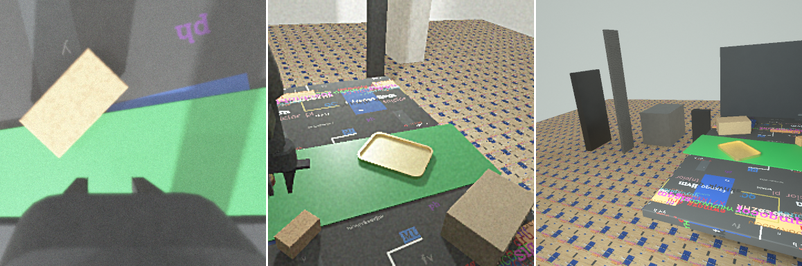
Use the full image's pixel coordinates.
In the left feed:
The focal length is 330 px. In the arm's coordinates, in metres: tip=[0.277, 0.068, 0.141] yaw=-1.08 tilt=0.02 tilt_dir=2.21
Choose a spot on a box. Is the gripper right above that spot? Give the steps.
Box: pixel (73, 102)
Going straight down, the gripper lands at: (104, 144)
Error right in the picture ≈ -0.021 m
Error up in the picture ≈ 0.034 m
Picture right, in the arm's axes = (cos(yaw), sin(yaw)) = (cos(-1.08), sin(-1.08)) = (0.471, -0.882)
Picture up, in the arm's axes = (-sin(yaw), cos(yaw)) = (0.882, 0.471)
Move = error right × picture right + error up × picture up = -0.021 × (0.471, -0.882) + 0.034 × (0.882, 0.471) = (0.020, 0.035) m
New position = tip + move = (0.277, 0.068) + (0.020, 0.035) = (0.297, 0.103) m
Distance to move = √(0.020² + 0.035²) = 0.040 m
Lined up (within 0.02 m)? 0.040 ≥ 0.02, so no
